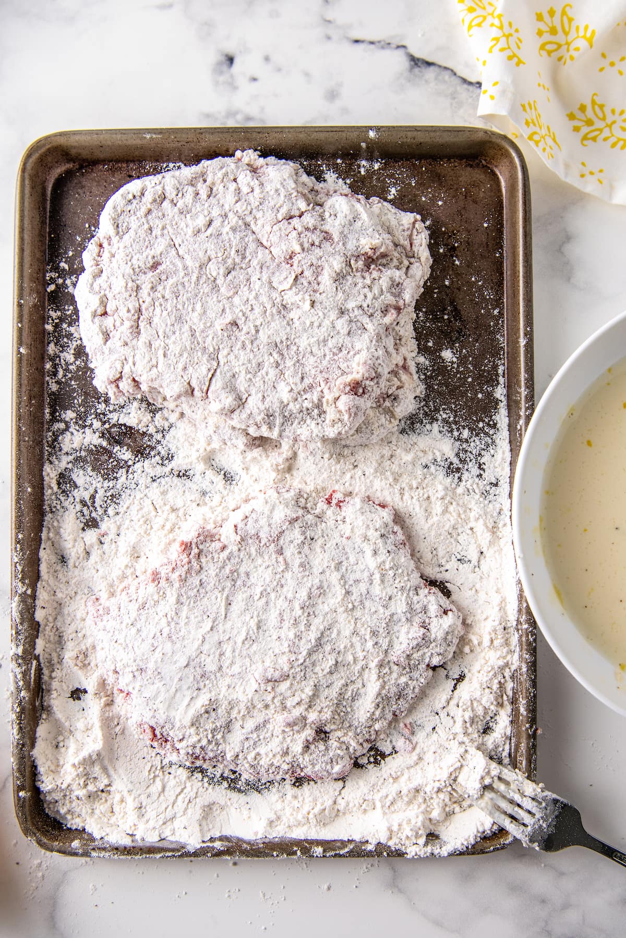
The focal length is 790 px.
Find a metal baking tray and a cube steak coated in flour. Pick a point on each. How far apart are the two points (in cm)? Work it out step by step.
Metal baking tray: pixel (445, 307), depth ≈ 38.6 cm
Cube steak coated in flour: pixel (255, 299), depth ≈ 36.2 cm
Difference across the image ≈ 9.1 cm
Depth difference = 38.6 - 36.2 = 2.4 cm
Straight-line distance = sqrt(difference across the image^2 + depth difference^2) = sqrt(9.1^2 + 2.4^2) = 9.4 cm
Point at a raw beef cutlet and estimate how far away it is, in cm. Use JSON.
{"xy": [277, 639], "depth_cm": 36.1}
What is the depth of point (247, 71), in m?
0.404
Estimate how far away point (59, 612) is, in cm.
38.0
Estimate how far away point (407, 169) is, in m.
0.385
